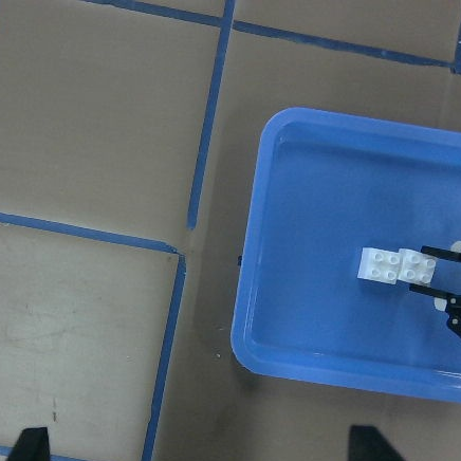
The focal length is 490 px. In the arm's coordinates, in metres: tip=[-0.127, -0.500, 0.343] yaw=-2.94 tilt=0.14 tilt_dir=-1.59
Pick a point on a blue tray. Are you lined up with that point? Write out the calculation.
Blue tray: at (347, 184)
Going straight down, the gripper lands at: (168, 320)
Gap right in the image ≈ 0.190 m
Gap up in the image ≈ 0.138 m
Image right, in the arm's axes = (cos(yaw), sin(yaw)) = (cos(-2.94), sin(-2.94)) = (-0.980, -0.200)
Image up, in the arm's axes = (-sin(yaw), cos(yaw)) = (0.200, -0.980)
Move = gap right × image right + gap up × image up = 0.190 × (-0.980, -0.200) + 0.138 × (0.200, -0.980) = (-0.159, -0.173) m
Target = tip + move = (-0.127, -0.500) + (-0.159, -0.173) = (-0.286, -0.673) m
Distance to move = √((-0.159)² + (-0.173)²) = 0.235 m
Lined up (within 0.02 m)? 0.235 ≥ 0.02, so no
